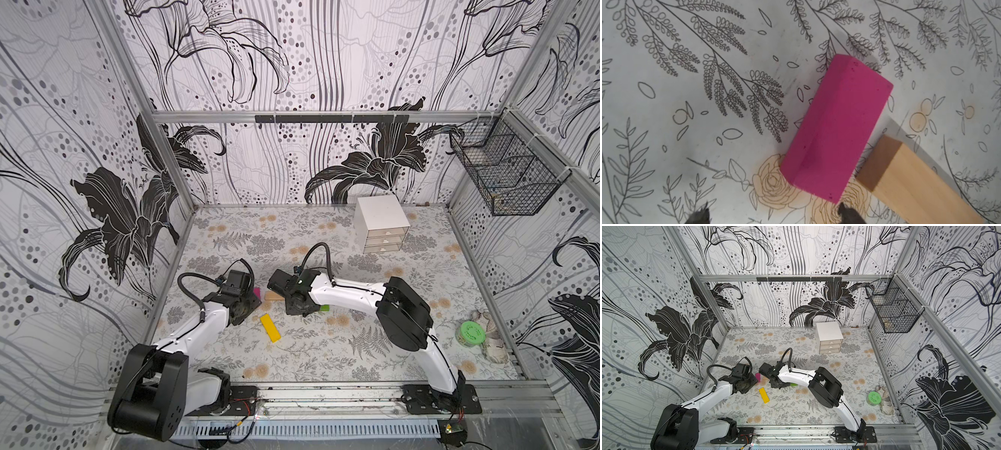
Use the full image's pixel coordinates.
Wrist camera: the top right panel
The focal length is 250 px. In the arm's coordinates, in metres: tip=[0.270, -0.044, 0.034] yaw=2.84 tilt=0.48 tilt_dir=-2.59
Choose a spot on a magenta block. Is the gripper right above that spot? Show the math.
Magenta block: pixel (836, 128)
Spot straight below the gripper: (750, 183)
Gap right in the image ≈ 0.037 m
Gap up in the image ≈ 0.026 m
Image right, in the arm's axes = (cos(yaw), sin(yaw)) = (cos(2.84), sin(2.84)) = (-0.955, 0.297)
Image up, in the arm's axes = (-sin(yaw), cos(yaw)) = (-0.297, -0.955)
Move = gap right × image right + gap up × image up = 0.037 × (-0.955, 0.297) + 0.026 × (-0.297, -0.955) = (-0.043, -0.014) m
Target = tip + move = (0.270, -0.044) + (-0.043, -0.014) = (0.227, -0.058) m
Length of the move = √((-0.043)² + (-0.014)²) = 0.045 m
Lined up (within 0.02 m)? 0.045 ≥ 0.02, so no
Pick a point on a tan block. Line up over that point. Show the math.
Tan block: pixel (919, 198)
Spot straight below the gripper: (750, 183)
Gap right in the image ≈ 0.090 m
Gap up in the image ≈ -0.017 m
Image right, in the arm's axes = (cos(yaw), sin(yaw)) = (cos(2.84), sin(2.84)) = (-0.955, 0.297)
Image up, in the arm's axes = (-sin(yaw), cos(yaw)) = (-0.297, -0.955)
Move = gap right × image right + gap up × image up = 0.090 × (-0.955, 0.297) + (-0.017) × (-0.297, -0.955) = (-0.081, 0.043) m
Target = tip + move = (0.270, -0.044) + (-0.081, 0.043) = (0.189, -0.001) m
Length of the move = √((-0.081)² + 0.043²) = 0.092 m
Already lined up (within 0.02 m)? 0.092 ≥ 0.02, so no
